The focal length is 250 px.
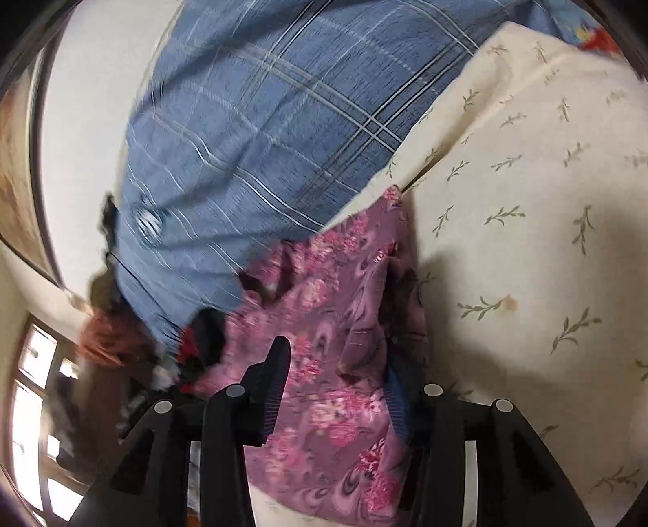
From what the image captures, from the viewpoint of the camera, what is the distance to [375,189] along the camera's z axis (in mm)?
257

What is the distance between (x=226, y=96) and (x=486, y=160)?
305 millimetres

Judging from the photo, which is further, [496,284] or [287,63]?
[287,63]

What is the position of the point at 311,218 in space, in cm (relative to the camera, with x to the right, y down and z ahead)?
(-1.6, -5.9, 32.4)

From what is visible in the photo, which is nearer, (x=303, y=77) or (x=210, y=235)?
(x=303, y=77)

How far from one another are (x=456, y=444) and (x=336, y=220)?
11.05 inches

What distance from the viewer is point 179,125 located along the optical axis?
29.4cm

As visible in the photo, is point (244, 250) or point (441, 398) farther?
point (244, 250)

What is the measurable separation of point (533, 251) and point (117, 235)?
782 mm

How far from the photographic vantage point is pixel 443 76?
0.583ft

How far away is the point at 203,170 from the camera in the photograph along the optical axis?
0.321 metres

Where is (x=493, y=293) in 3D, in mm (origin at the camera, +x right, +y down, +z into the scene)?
(86, 14, 106)

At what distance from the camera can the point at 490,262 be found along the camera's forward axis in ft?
0.377

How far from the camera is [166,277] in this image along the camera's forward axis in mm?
499

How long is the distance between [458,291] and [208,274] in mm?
432

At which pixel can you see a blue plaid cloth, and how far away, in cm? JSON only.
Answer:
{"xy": [251, 133], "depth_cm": 27.1}

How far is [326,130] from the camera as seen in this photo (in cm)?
24.8

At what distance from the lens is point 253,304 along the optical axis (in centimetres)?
39.3
